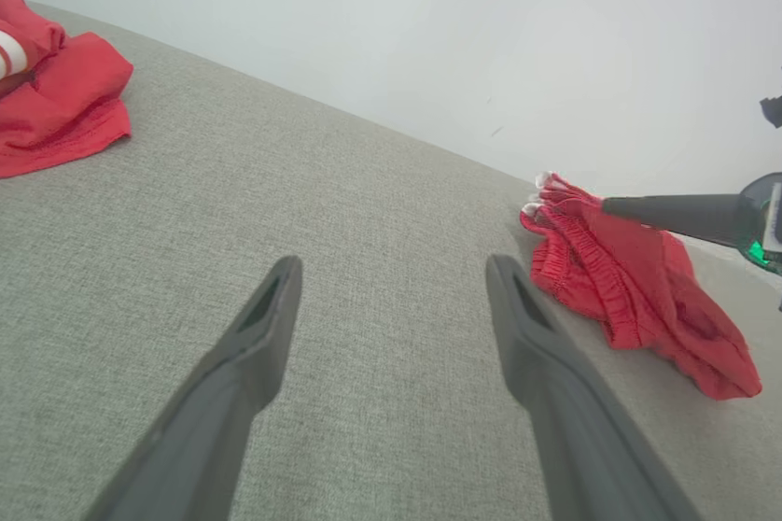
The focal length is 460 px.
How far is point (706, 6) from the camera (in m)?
0.576
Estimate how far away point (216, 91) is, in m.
0.382
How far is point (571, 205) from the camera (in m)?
0.330
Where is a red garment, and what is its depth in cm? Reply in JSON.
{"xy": [613, 267], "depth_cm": 30.2}
